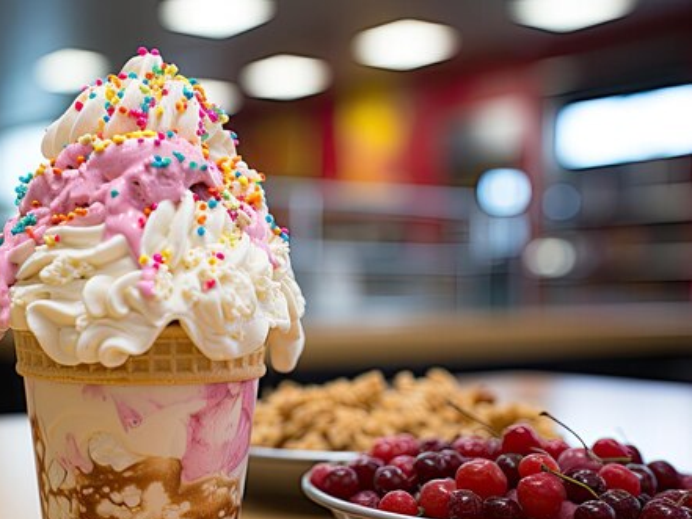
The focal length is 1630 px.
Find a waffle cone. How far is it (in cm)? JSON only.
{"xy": [145, 366], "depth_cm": 59.0}
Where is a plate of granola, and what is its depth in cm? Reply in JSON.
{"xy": [366, 422], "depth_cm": 81.8}
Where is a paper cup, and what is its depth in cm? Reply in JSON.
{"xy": [140, 471], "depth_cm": 59.6}
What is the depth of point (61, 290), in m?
0.59
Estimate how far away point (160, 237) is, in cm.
59.4
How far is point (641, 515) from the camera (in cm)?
60.3
